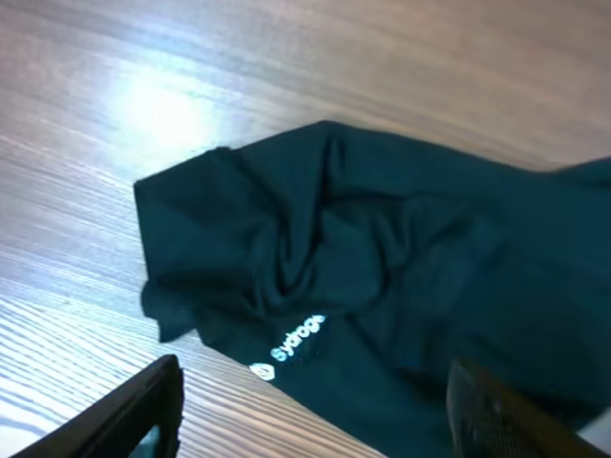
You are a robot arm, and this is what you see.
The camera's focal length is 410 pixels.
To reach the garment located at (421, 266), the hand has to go right.
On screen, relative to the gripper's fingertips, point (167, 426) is lower.
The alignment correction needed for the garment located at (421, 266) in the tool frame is 0.086m right and 0.106m down.
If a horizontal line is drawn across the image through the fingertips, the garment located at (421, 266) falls above it.
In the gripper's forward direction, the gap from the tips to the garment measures 0.224m.
